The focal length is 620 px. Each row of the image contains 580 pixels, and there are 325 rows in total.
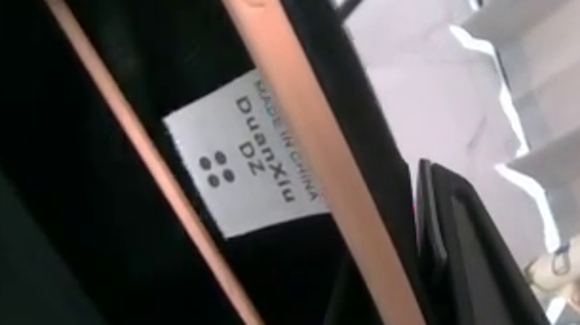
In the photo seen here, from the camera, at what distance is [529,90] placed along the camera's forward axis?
5.341 feet

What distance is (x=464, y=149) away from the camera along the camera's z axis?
154.7 centimetres

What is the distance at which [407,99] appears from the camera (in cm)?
152.1

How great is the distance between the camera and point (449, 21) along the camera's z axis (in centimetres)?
166.8

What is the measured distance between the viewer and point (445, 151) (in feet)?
4.910

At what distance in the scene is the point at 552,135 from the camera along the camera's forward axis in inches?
61.93

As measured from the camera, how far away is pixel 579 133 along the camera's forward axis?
56.70 inches

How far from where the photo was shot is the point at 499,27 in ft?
5.353
